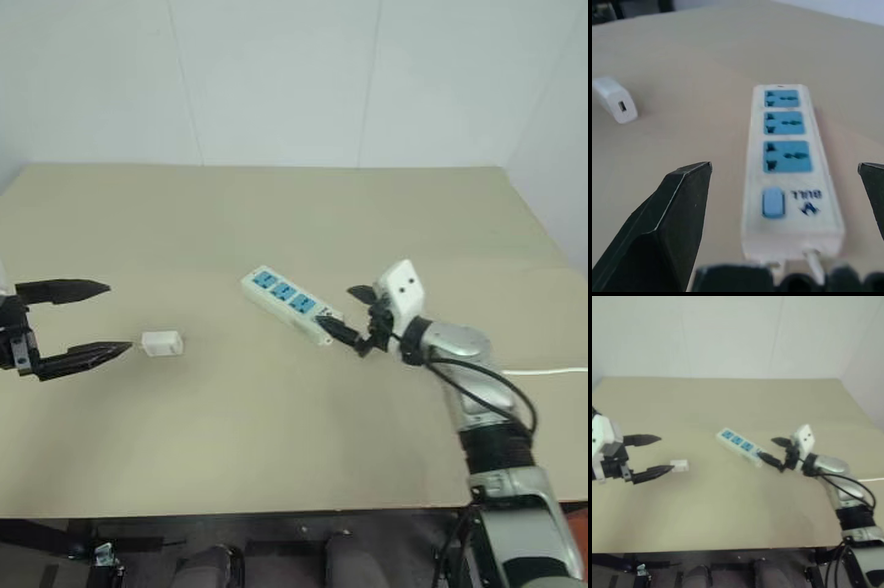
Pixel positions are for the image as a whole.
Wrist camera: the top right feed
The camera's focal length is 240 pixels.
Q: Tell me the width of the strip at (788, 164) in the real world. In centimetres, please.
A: 5.8 centimetres
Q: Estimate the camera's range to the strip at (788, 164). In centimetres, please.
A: 17.2 centimetres
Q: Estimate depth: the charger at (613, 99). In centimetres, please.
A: 24.4 centimetres
